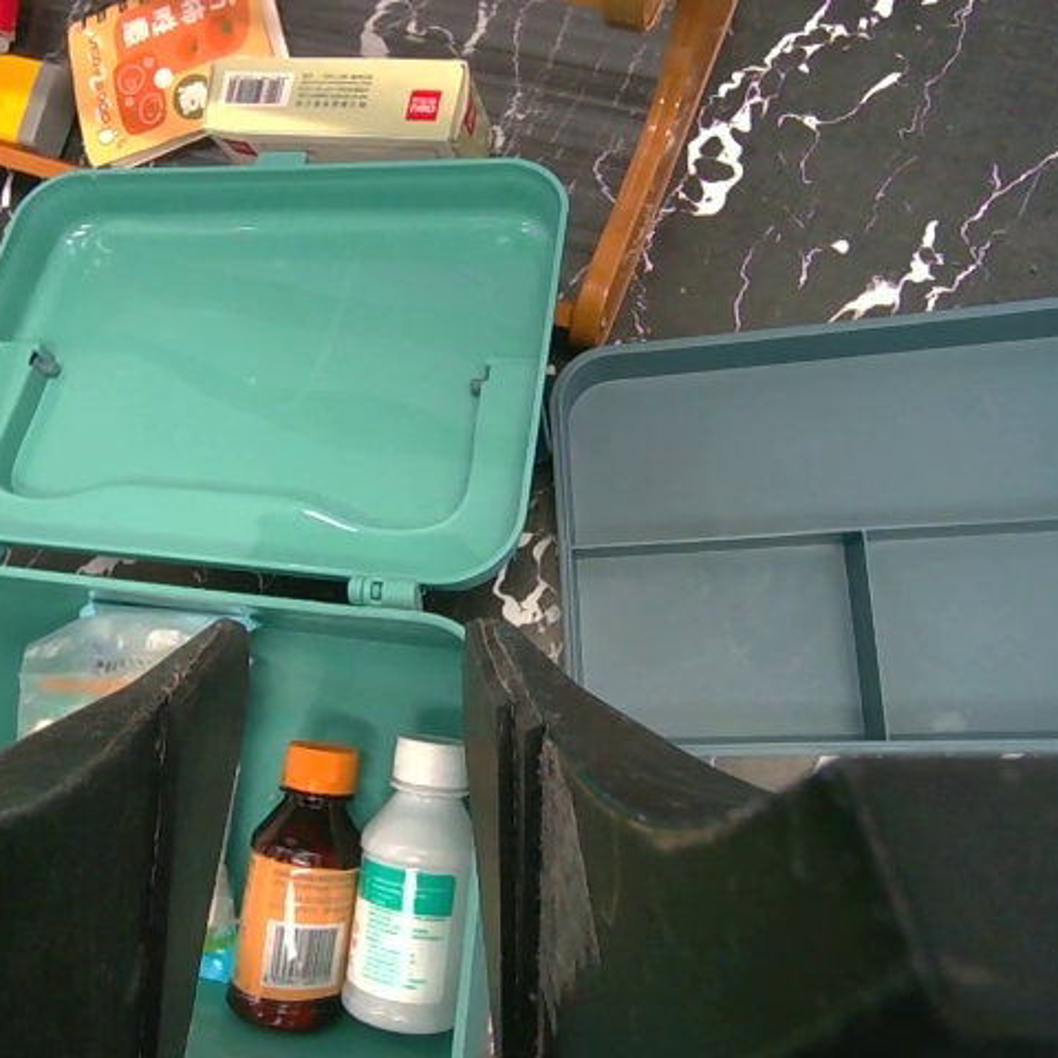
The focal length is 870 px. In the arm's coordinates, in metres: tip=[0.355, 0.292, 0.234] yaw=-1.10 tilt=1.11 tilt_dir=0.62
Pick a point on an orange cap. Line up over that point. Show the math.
Orange cap: at (322, 770)
Going straight down, the gripper lands at: (513, 685)
Gap right in the picture: about -0.068 m
Gap up in the picture: about -0.033 m
Picture right, in the arm's axes = (cos(yaw), sin(yaw)) = (cos(-1.10), sin(-1.10)) = (0.454, -0.891)
Picture up, in the arm's axes = (-sin(yaw), cos(yaw)) = (0.891, 0.454)
Move = gap right * picture right + gap up * picture up = -0.068 * (0.454, -0.891) + (-0.033) * (0.891, 0.454) = (-0.060, 0.046) m
Target = tip + move = (0.355, 0.292) + (-0.060, 0.046) = (0.295, 0.338) m
Distance to move = sqrt((-0.060)^2 + 0.046^2) = 0.076 m
Already lined up (within 0.02 m)? 0.076 >= 0.02, so no
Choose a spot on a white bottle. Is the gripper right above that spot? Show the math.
White bottle: at (411, 909)
Going straight down, the gripper lands at: (513, 685)
Gap right in the picture: about -0.032 m
Gap up in the picture: about -0.079 m
Picture right, in the arm's axes = (cos(yaw), sin(yaw)) = (cos(-1.10), sin(-1.10)) = (0.454, -0.891)
Picture up, in the arm's axes = (-sin(yaw), cos(yaw)) = (0.891, 0.454)
Move = gap right * picture right + gap up * picture up = -0.032 * (0.454, -0.891) + (-0.079) * (0.891, 0.454) = (-0.085, -0.007) m
Target = tip + move = (0.355, 0.292) + (-0.085, -0.007) = (0.270, 0.285) m
Distance to move = sqrt((-0.085)^2 + (-0.007)^2) = 0.085 m
Lined up (within 0.02 m)? 0.085 >= 0.02, so no
